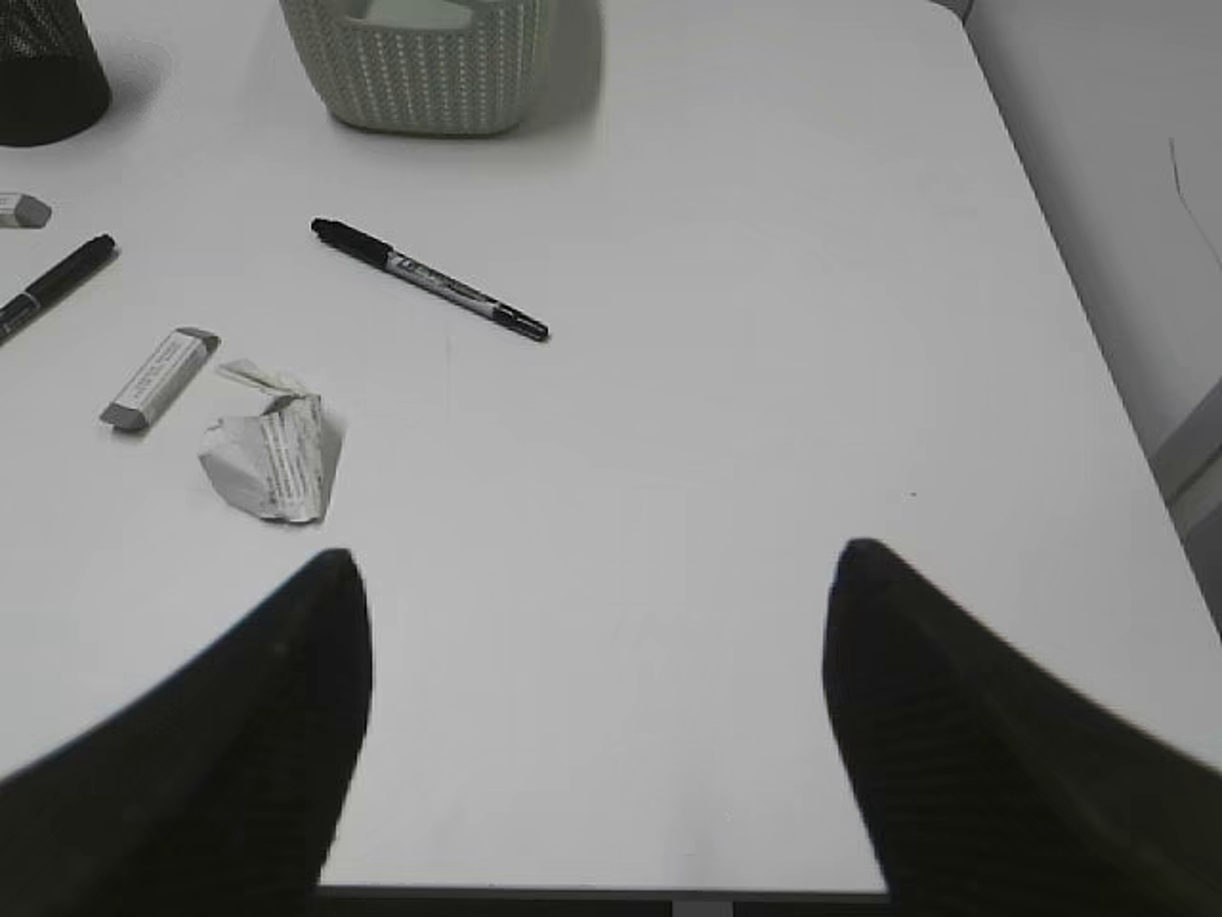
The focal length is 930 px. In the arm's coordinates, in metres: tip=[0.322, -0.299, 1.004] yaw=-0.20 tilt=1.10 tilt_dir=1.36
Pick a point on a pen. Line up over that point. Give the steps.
Pen: at (340, 237)
Going straight down, the gripper lands: below the picture
Offset right in the picture ≈ -0.120 m
Offset up in the picture ≈ 0.316 m
Picture right, in the arm's axes = (cos(yaw), sin(yaw)) = (cos(-0.20), sin(-0.20)) = (0.980, -0.199)
Picture up, in the arm's axes = (-sin(yaw), cos(yaw)) = (0.199, 0.980)
Move = offset right · picture right + offset up · picture up = -0.120 · (0.980, -0.199) + 0.316 · (0.199, 0.980) = (-0.055, 0.334) m
Goal = tip + move = (0.322, -0.299) + (-0.055, 0.334) = (0.267, 0.035) m
Length of the move = √((-0.055)² + 0.334²) = 0.338 m
Lined up before moving (within 0.02 m)? 0.338 ≥ 0.02, so no
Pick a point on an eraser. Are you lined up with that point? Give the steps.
Eraser: at (184, 352)
Going straight down, the gripper lands: below the picture
Offset right in the picture ≈ -0.176 m
Offset up in the picture ≈ 0.235 m
Picture right, in the arm's axes = (cos(yaw), sin(yaw)) = (cos(-0.20), sin(-0.20)) = (0.980, -0.199)
Picture up, in the arm's axes = (-sin(yaw), cos(yaw)) = (0.199, 0.980)
Move = offset right · picture right + offset up · picture up = -0.176 · (0.980, -0.199) + 0.235 · (0.199, 0.980) = (-0.126, 0.265) m
Goal = tip + move = (0.322, -0.299) + (-0.126, 0.265) = (0.196, -0.034) m
Length of the move = √((-0.126)² + 0.265²) = 0.293 m
Lined up (within 0.02 m)? 0.293 ≥ 0.02, so no
